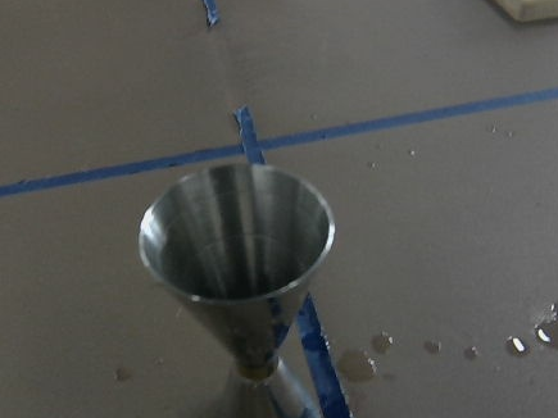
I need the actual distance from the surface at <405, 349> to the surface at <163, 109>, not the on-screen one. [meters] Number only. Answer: 0.224
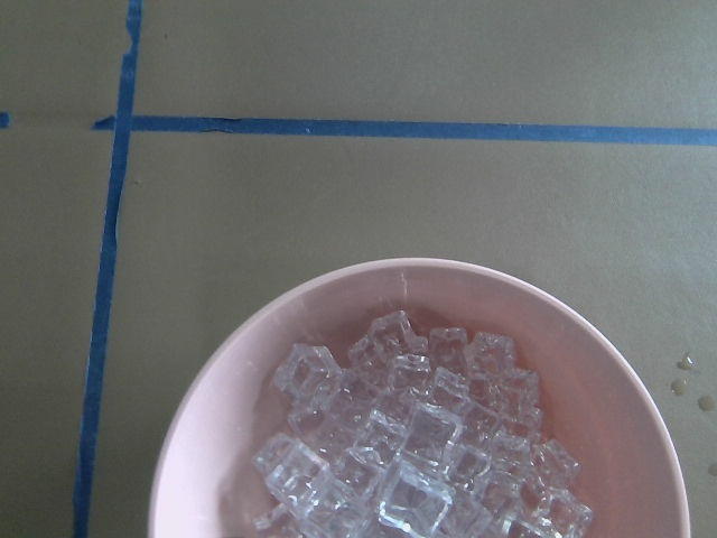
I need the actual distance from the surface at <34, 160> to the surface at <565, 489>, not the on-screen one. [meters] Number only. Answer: 0.353
